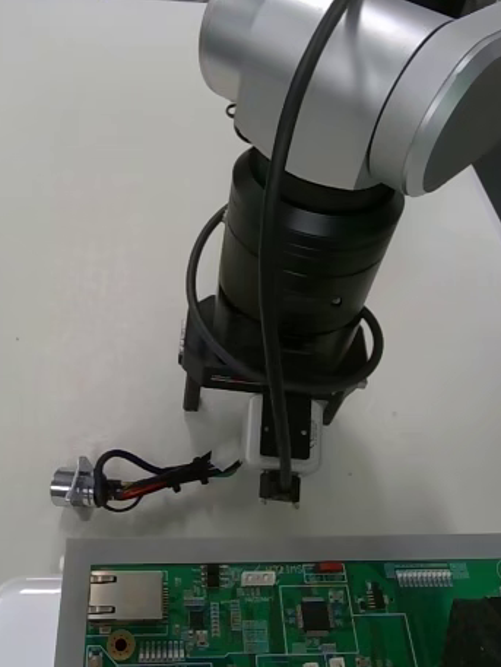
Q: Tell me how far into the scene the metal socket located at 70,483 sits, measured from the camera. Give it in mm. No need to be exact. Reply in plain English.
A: Estimated at 363 millimetres.
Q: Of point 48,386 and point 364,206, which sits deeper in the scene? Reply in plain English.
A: Point 48,386 sits farther back.
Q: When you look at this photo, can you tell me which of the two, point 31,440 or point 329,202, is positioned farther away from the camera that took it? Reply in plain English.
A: It would be point 31,440.
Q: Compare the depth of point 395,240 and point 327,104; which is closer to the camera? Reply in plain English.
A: The nearer one is point 327,104.
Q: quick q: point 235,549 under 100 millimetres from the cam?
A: no
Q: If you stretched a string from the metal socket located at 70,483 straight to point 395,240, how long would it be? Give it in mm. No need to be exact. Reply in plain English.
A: 393 millimetres
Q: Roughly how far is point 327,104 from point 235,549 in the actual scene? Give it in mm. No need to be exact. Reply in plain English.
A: I'd say 177 millimetres.
